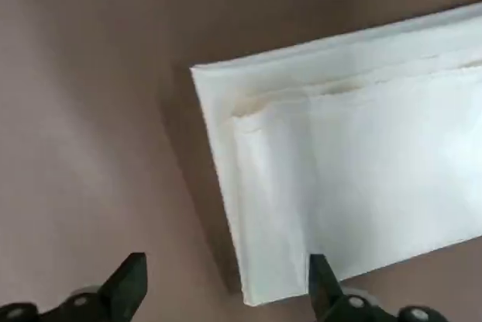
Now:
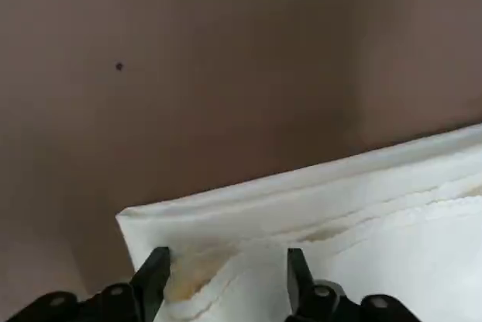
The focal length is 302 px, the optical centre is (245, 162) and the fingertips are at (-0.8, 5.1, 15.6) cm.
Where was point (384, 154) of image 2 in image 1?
[392, 26]
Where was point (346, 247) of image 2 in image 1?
[361, 102]
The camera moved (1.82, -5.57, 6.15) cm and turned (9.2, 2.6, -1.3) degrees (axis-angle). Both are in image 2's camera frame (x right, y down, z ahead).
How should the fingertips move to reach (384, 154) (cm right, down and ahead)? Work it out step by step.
Same point in image 1: (392, 26)
Lens distortion: small
With the camera's turn undone = (392, 26) rotated by (-9.2, -2.6, 1.3) degrees = (370, 86)
Parallax in y = 86 - 154 = -68 px
Pixels from centre = 86 - 162 = -76 px
Depth = (focal length × move down - pixels from centre × move ahead) / parallax = (302 × (-5.57) - (-76) × 6.15) / (-68) = (-1682.14 - (-467.4)) / (-68) = -1214.74 / (-68) = 17.9 cm
Right of the camera = (x - centre x) × depth / focal length = (384 - 245) × 17.9 / 302 = 8.2 cm
Down from the camera = (y - centre y) × depth / focal length = (154 - 162) × 17.9 / 302 = -0.5 cm
Offset = (right, down, depth) - fingertips = (8.2, -0.5, 17.9) - (-0.8, 5.1, 15.6) = (9.0, -5.6, 2.3) cm
Is that point where the fingertips would close? no
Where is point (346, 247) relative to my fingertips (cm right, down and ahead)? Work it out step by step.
Same point in image 1: (361, 102)
Lens distortion: small
With the camera's turn undone = (361, 102) rotated by (-9.2, -2.6, 1.3) degrees = (344, 154)
Parallax in y = 154 - 247 = -93 px
Pixels from centre = 154 - 162 = -8 px
Depth = (focal length × move down - pixels from centre × move ahead) / parallax = (302 × (-5.57) - (-8) × 6.15) / (-93) = (-1682.14 - (-49.2)) / (-93) = -1632.94 / (-93) = 17.6 cm
Right of the camera = (x - centre x) × depth / focal length = (346 - 245) × 17.6 / 302 = 5.9 cm
Down from the camera = (y - centre y) × depth / focal length = (247 - 162) × 17.6 / 302 = 5.0 cm
Offset = (right, down, depth) - fingertips = (5.9, 5.0, 17.6) - (-0.8, 5.1, 15.6) = (6.7, -0.1, 2.0) cm
Is that point where the fingertips would close? no
